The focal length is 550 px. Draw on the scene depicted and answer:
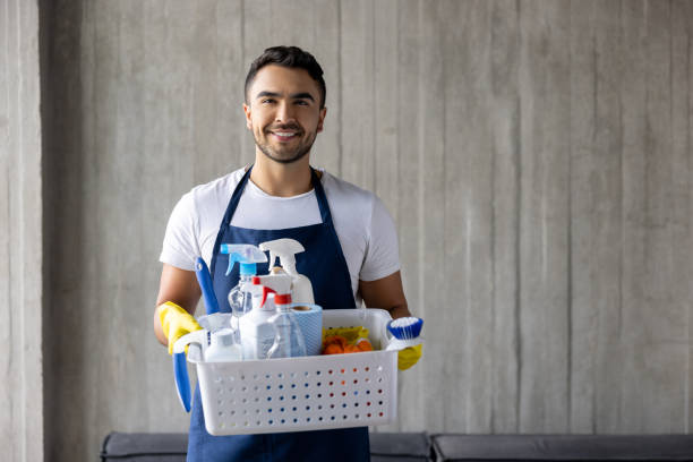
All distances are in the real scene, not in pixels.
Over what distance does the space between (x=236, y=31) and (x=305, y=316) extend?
1.68 meters

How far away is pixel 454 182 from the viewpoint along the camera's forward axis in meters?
2.34

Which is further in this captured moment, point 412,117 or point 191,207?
point 412,117

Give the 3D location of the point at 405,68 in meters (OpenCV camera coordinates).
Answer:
(0.25, -0.68, 2.31)

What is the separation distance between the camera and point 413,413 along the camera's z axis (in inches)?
92.9

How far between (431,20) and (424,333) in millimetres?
1311

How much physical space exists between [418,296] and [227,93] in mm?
1180

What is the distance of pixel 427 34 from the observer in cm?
231

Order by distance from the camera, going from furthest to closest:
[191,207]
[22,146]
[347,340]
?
[22,146], [191,207], [347,340]

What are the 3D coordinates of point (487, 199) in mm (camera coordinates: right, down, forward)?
(597, -132, 2332)

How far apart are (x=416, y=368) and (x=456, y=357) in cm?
18

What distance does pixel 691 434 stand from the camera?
2348 mm

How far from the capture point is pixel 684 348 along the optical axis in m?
2.37

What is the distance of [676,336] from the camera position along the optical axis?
2371 millimetres

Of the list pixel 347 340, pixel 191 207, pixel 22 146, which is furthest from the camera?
pixel 22 146

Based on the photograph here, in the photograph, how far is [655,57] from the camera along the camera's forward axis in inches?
91.4

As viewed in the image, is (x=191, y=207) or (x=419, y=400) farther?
(x=419, y=400)

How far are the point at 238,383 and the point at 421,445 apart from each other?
144cm

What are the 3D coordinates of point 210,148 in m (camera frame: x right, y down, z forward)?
(-0.58, -0.35, 2.33)

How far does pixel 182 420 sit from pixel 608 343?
6.10 feet

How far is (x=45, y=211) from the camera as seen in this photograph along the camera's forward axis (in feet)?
7.47

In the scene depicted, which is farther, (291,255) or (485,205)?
(485,205)

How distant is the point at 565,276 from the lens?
234 centimetres
